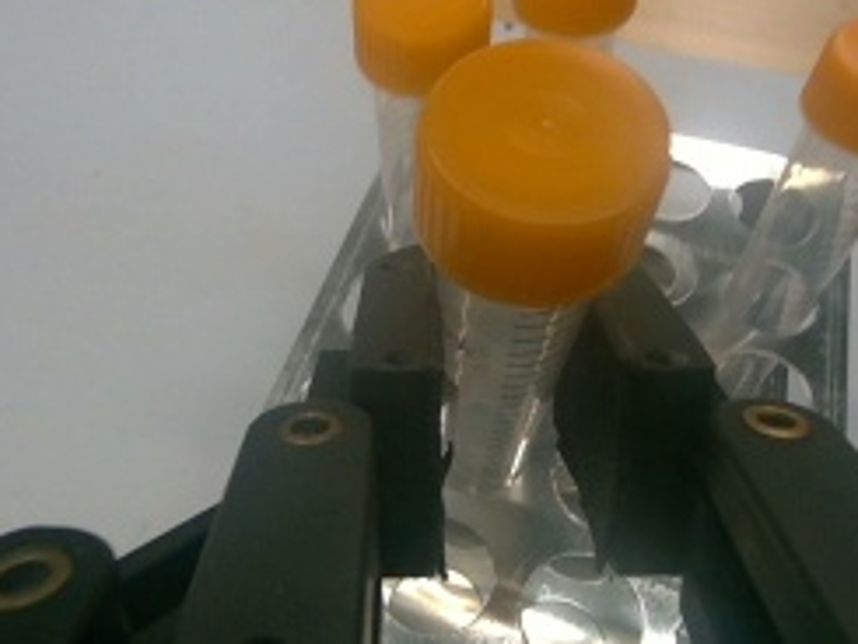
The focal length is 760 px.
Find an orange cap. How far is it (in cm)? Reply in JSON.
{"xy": [544, 134], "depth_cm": 6.3}
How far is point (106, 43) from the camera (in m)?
0.307
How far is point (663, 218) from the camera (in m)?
0.160
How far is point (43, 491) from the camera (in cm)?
20.5
